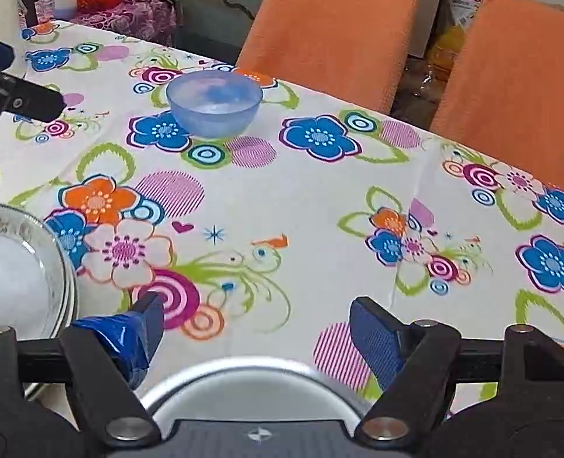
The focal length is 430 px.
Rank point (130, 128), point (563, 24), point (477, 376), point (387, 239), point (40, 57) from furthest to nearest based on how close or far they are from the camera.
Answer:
point (563, 24) → point (40, 57) → point (130, 128) → point (387, 239) → point (477, 376)

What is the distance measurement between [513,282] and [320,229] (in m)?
0.181

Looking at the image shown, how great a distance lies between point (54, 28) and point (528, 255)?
30.52 inches

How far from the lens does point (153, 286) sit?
302mm

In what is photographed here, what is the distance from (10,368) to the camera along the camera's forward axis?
0.066 meters

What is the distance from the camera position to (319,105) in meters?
0.517

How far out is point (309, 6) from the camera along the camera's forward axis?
0.866 metres

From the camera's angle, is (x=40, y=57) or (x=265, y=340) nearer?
(x=265, y=340)

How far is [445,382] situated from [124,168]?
372 mm

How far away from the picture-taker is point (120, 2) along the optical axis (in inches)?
55.12

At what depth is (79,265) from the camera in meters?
0.302

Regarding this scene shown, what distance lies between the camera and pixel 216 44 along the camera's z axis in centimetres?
164.1

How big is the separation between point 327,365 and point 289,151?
0.235 m

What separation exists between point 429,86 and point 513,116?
0.327 metres

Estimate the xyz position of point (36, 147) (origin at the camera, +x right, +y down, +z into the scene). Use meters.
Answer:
(-0.252, -0.081, 0.393)

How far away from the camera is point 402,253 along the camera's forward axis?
0.357m

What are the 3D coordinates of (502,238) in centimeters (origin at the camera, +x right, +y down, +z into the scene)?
(21.4, 1.3, 38.6)

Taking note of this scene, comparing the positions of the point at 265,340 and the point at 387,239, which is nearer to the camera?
the point at 265,340

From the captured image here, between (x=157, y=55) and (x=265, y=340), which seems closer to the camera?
(x=265, y=340)

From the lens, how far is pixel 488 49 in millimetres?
775

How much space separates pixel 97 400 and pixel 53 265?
23.6 cm

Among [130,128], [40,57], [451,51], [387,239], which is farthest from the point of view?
[451,51]

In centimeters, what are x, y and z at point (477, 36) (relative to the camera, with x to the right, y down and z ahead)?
(40.7, -38.7, 77.4)
